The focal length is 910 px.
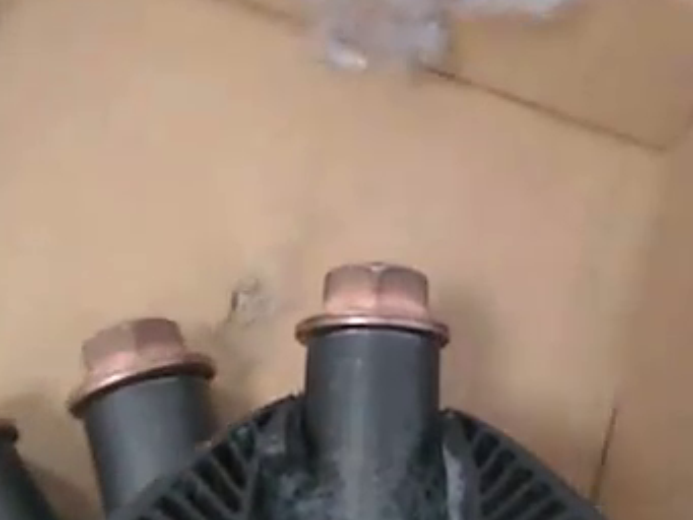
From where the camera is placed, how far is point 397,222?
0.16 metres

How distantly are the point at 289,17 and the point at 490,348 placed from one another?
7.5cm

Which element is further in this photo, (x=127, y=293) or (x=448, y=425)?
(x=127, y=293)

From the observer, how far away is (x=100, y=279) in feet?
0.51

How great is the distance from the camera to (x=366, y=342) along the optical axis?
113 millimetres

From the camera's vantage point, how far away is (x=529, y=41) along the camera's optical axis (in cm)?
15.7

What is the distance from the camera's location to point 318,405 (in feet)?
0.37

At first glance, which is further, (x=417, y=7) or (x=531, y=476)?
(x=417, y=7)

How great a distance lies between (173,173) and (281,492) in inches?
2.82

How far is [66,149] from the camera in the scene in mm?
164

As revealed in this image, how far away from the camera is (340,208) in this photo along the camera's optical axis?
162 mm

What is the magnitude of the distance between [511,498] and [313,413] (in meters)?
0.03

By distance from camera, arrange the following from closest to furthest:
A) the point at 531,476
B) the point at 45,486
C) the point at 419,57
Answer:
the point at 531,476 → the point at 45,486 → the point at 419,57

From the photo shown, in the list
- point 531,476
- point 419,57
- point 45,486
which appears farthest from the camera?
point 419,57

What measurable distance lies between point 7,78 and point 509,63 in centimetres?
9.0

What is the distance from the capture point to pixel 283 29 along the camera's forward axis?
0.582 ft

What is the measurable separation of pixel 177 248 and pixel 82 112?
0.105 feet

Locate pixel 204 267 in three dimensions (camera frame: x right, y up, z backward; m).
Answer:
(-0.024, -0.001, -0.156)

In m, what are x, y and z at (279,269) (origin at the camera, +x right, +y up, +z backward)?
(-0.011, -0.002, -0.157)

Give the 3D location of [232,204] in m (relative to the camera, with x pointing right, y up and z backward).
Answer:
(-0.020, 0.010, -0.161)

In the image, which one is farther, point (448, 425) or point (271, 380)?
point (271, 380)

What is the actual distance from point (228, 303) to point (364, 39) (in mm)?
55

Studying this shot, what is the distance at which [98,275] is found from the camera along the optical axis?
15.4cm
